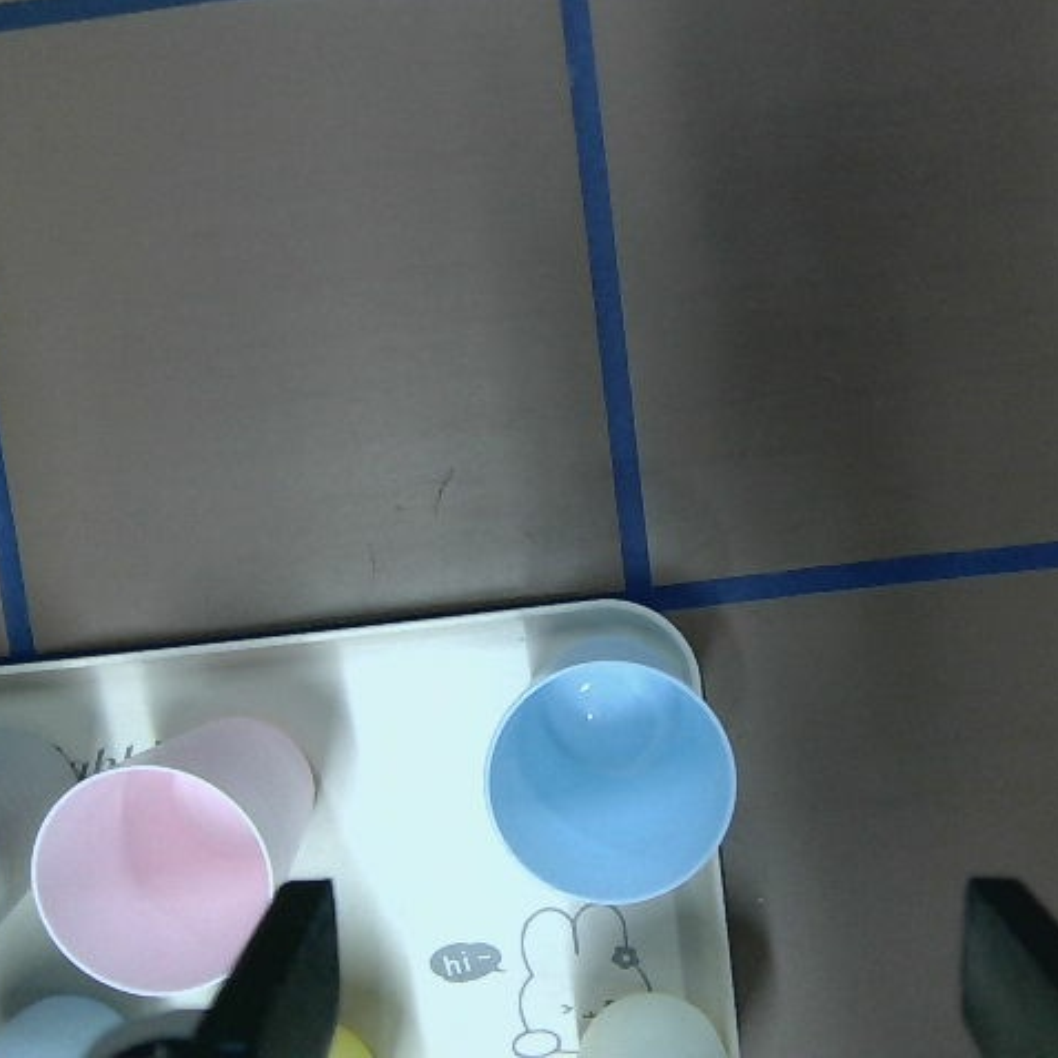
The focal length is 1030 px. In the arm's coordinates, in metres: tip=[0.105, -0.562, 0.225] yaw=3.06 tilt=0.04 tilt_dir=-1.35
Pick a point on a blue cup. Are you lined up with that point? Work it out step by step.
Blue cup: pixel (611, 775)
Where the gripper would land: (628, 656)
Gap right in the image ~ -0.007 m
Gap up in the image ~ -0.053 m
Image right, in the arm's axes = (cos(yaw), sin(yaw)) = (cos(3.06), sin(3.06)) = (-0.997, 0.082)
Image up, in the arm's axes = (-sin(yaw), cos(yaw)) = (-0.082, -0.997)
Move = gap right * image right + gap up * image up = -0.007 * (-0.997, 0.082) + (-0.053) * (-0.082, -0.997) = (0.011, 0.052) m
Target = tip + move = (0.105, -0.562) + (0.011, 0.052) = (0.116, -0.510) m
Distance to move = sqrt(0.011**2 + 0.052**2) = 0.053 m
Lined up (within 0.02 m)? 0.053 >= 0.02, so no
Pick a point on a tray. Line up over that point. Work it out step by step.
Tray: pixel (469, 959)
Where the gripper would land: (628, 656)
Gap right in the image ~ -0.065 m
Gap up in the image ~ -0.130 m
Image right, in the arm's axes = (cos(yaw), sin(yaw)) = (cos(3.06), sin(3.06)) = (-0.997, 0.082)
Image up, in the arm's axes = (-sin(yaw), cos(yaw)) = (-0.082, -0.997)
Move = gap right * image right + gap up * image up = -0.065 * (-0.997, 0.082) + (-0.130) * (-0.082, -0.997) = (0.075, 0.124) m
Target = tip + move = (0.105, -0.562) + (0.075, 0.124) = (0.180, -0.438) m
Distance to move = sqrt(0.075**2 + 0.124**2) = 0.145 m
Lined up before moving (within 0.02 m)? 0.145 >= 0.02, so no
